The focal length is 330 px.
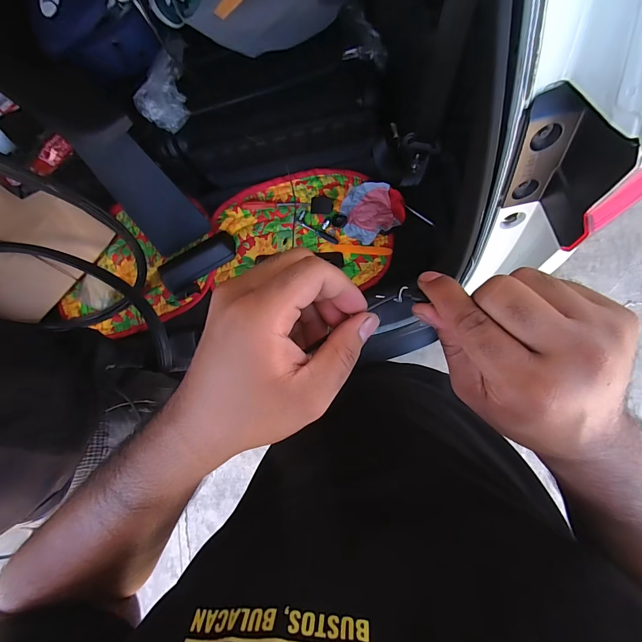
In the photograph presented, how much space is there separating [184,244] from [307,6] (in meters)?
0.63

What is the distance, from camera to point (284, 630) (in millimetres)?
159

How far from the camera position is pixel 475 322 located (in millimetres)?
163

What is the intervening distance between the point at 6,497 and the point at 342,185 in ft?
2.87

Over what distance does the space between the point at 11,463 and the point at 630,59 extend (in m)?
0.74

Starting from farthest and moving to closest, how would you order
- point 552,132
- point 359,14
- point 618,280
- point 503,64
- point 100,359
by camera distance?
point 618,280
point 359,14
point 100,359
point 552,132
point 503,64

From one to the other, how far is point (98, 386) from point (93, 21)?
823 mm

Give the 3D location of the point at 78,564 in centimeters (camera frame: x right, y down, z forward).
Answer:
(-15.9, 15.9, 21.7)

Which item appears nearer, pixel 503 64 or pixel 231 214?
pixel 503 64

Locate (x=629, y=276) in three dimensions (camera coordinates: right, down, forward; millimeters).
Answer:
(1189, -172, 1275)

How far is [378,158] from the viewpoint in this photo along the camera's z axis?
0.85 m

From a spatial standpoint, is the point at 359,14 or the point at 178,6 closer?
the point at 178,6

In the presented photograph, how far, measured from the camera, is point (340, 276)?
17.9 cm

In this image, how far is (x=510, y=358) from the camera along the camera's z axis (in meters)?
0.15

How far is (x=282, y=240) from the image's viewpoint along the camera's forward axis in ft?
2.97

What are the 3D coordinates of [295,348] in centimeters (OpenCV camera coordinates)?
(-1.4, 1.4, 17.5)

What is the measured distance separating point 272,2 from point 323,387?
2.933ft

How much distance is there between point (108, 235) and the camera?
995mm

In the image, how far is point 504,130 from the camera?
1.080ft

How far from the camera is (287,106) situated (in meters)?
0.81

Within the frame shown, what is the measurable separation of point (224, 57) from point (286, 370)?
0.95 m

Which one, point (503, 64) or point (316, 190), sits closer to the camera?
point (503, 64)

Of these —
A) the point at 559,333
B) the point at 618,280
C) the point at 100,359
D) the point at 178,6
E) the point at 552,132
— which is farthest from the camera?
the point at 618,280
